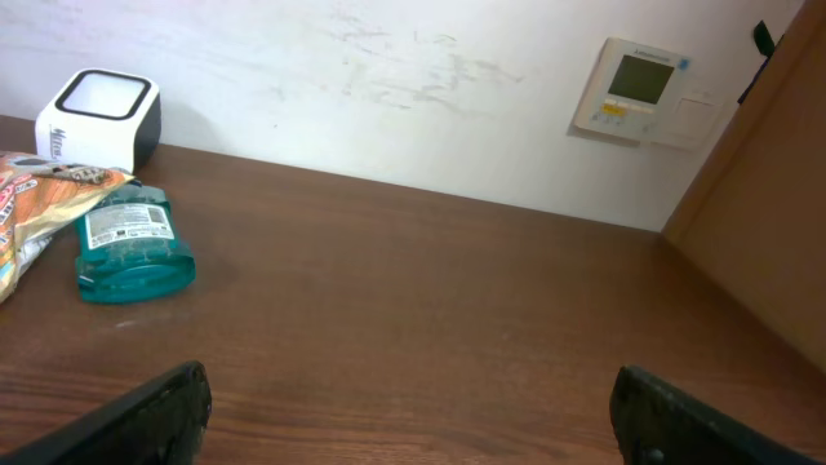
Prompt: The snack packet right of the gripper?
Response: no

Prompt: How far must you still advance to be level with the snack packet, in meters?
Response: 0.225 m

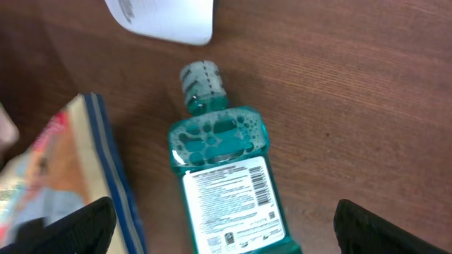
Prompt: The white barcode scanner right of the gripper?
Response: no

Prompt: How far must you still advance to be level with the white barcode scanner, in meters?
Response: 0.130 m

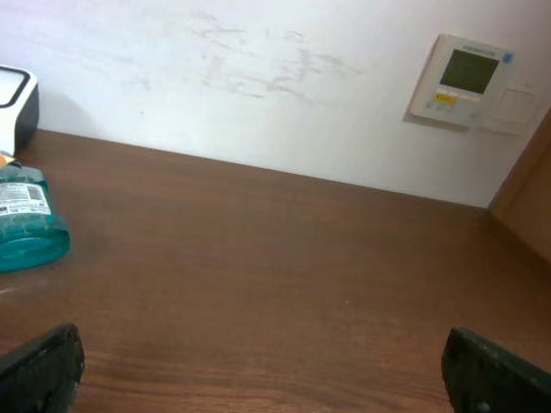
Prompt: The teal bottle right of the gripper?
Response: no

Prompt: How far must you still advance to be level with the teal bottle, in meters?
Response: 0.199 m

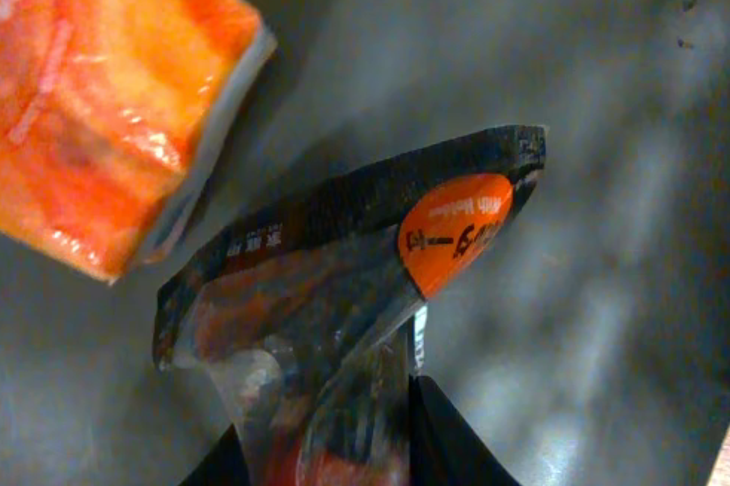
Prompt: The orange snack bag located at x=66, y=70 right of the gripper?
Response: no

